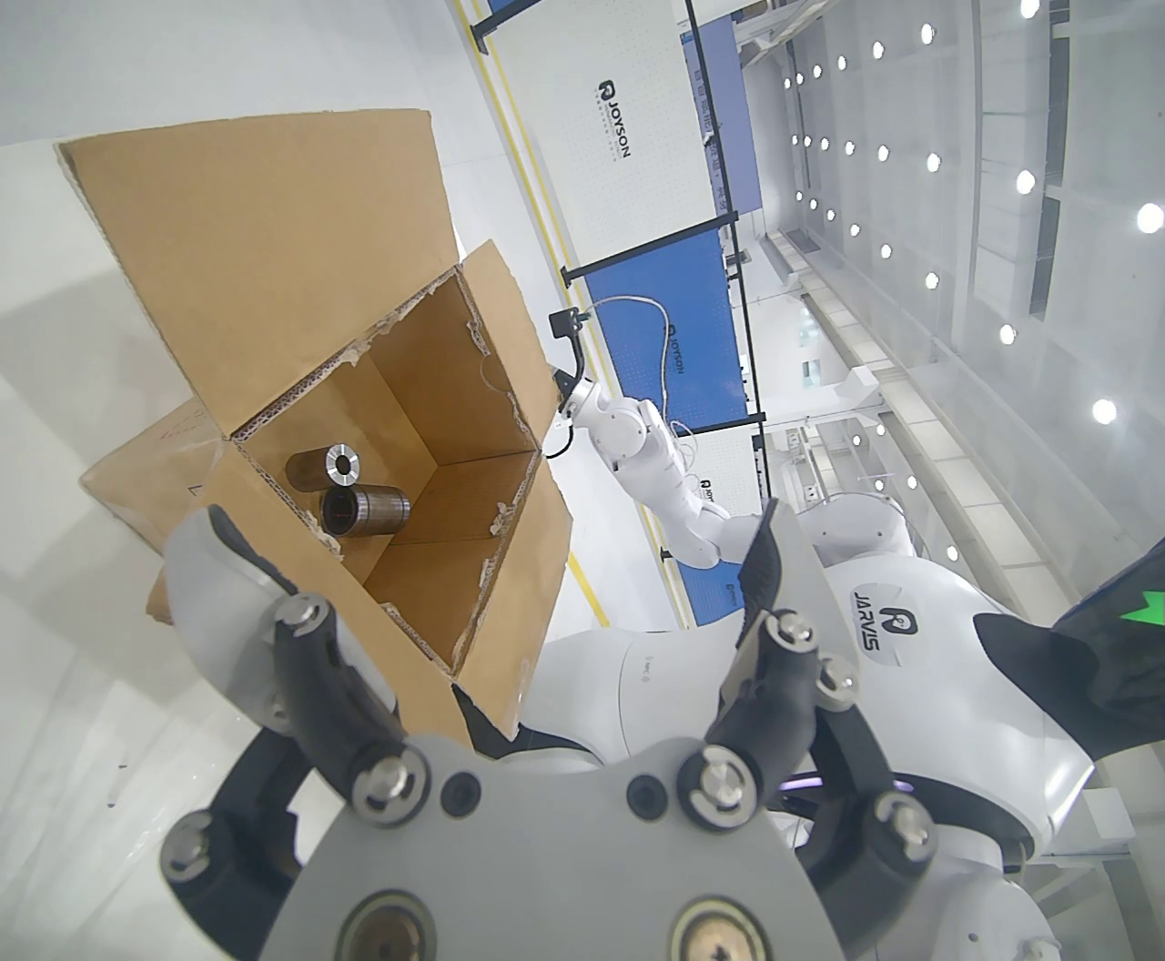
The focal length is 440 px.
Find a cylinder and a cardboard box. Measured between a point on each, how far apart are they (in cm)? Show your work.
Cylinder: pixel (349, 511), depth ≈ 41.0 cm
Cardboard box: pixel (288, 255), depth ≈ 21.6 cm
Difference across the image ≈ 15.3 cm
Depth difference = 41.0 - 21.6 = 19.4 cm
Total distance = sqrt(difference across the image^2 + depth difference^2) = sqrt(15.3^2 + 19.4^2) = 24.7 cm
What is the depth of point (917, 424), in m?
5.47
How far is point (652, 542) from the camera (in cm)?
395.6
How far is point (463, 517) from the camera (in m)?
0.48
